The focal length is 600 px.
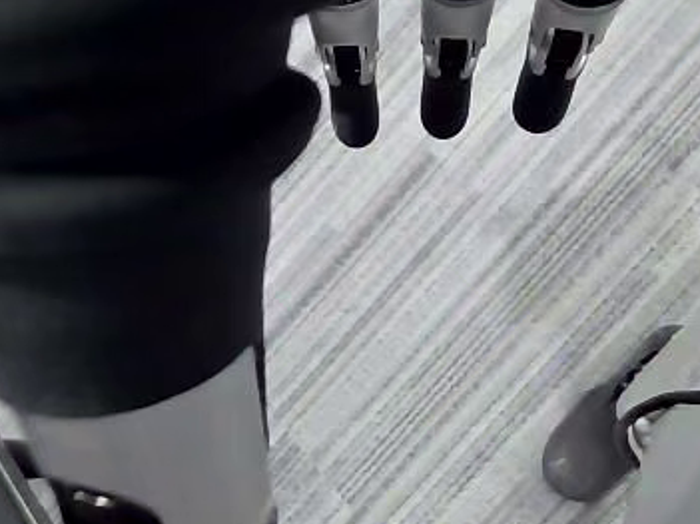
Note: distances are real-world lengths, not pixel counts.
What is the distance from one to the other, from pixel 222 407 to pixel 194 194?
0.111 feet

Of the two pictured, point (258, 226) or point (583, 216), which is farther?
point (583, 216)

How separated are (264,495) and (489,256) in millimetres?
532

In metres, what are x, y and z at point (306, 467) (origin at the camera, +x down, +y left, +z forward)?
(0.216, 0.046, 0.655)

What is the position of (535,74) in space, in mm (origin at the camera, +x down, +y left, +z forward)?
(-50, -49, 153)

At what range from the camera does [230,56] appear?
5.8 cm

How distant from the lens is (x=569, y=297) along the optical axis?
0.569 m

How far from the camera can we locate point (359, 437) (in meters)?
0.635

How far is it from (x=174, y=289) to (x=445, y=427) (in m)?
0.567

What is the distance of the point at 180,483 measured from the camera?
8.7cm

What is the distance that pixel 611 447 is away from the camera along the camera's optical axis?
0.525 metres

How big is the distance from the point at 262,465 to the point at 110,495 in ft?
0.071

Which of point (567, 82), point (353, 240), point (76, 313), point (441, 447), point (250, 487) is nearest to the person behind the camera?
point (76, 313)

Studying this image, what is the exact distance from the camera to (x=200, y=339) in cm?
7.6

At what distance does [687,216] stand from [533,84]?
457 millimetres

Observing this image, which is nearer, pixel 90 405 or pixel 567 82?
pixel 90 405

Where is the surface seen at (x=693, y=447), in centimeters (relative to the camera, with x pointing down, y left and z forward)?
(7.3, -13.5, 23.2)

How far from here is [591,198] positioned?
1.870ft

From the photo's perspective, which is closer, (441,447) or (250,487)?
(250,487)

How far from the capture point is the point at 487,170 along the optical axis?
0.619 meters

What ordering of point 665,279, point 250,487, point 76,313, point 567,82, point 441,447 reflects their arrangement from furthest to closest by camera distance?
point 441,447, point 665,279, point 567,82, point 250,487, point 76,313

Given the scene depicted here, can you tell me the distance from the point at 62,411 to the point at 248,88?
47 mm

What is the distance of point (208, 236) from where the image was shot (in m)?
0.067
